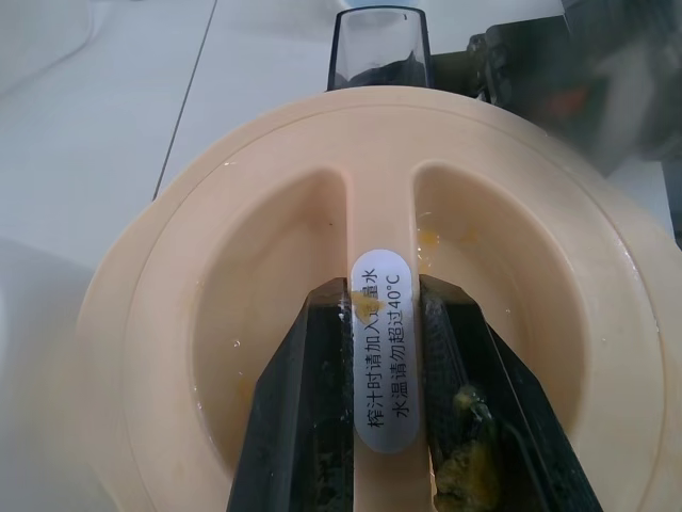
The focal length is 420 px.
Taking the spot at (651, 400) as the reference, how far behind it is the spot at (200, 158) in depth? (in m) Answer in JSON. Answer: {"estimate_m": 0.026}
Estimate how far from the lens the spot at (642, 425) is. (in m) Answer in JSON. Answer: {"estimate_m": 0.085}
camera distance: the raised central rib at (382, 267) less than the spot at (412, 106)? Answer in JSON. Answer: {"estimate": true}
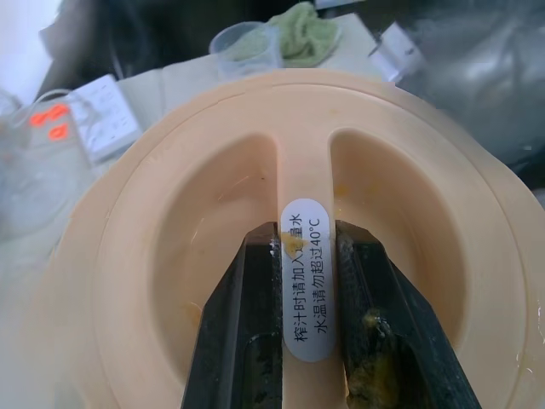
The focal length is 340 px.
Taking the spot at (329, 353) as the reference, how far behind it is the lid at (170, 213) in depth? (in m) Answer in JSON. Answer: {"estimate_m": 0.028}
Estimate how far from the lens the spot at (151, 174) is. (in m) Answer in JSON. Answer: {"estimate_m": 0.107}
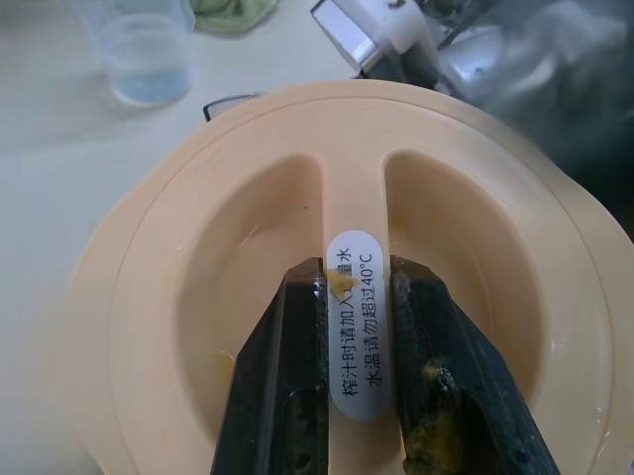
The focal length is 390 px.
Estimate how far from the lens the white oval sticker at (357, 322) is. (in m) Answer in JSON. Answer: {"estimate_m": 0.079}
